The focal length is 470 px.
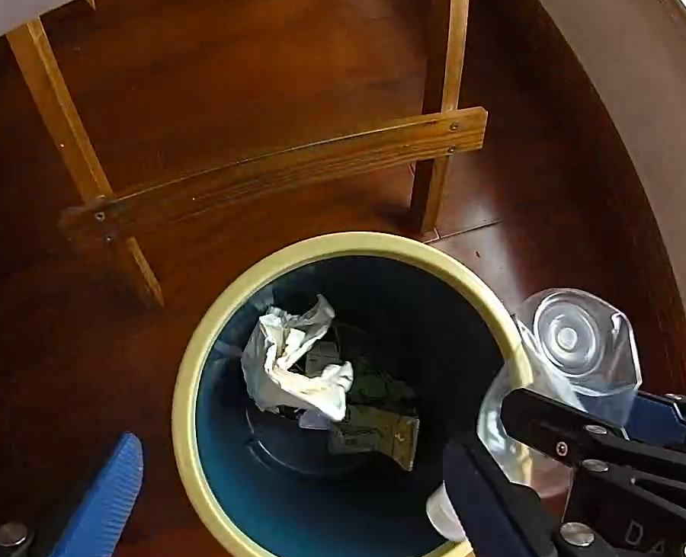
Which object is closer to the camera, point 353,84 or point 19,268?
point 19,268

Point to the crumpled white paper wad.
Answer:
(313,393)

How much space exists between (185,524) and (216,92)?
0.558 m

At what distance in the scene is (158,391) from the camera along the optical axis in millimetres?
503

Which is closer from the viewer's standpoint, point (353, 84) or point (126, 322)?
point (126, 322)

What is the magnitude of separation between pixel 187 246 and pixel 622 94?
63.6 cm

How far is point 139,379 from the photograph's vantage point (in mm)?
502

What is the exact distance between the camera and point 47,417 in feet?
1.554

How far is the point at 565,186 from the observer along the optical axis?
2.129 ft

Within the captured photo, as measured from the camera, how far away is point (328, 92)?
61.5 cm

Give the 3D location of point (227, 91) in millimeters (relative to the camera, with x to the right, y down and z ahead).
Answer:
(-152, -260, 594)

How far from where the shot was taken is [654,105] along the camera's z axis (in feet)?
1.617

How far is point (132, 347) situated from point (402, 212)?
373 millimetres

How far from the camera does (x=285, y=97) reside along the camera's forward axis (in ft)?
1.981

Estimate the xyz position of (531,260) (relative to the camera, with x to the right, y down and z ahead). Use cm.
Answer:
(26.0, -2.9, 60.8)

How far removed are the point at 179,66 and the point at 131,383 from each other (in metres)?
0.442

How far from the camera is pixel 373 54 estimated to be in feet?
2.111
